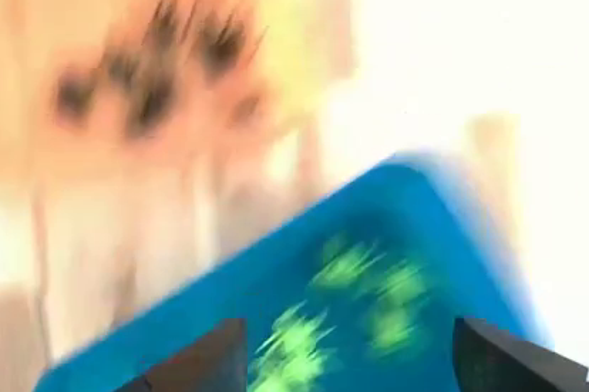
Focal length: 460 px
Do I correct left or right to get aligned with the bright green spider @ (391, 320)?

Right.

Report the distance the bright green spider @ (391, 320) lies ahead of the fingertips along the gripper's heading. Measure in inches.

Approximately 4.5 inches.

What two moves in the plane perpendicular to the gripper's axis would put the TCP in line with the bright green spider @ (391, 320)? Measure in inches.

Right by 1.2 inches, down by 2.3 inches.

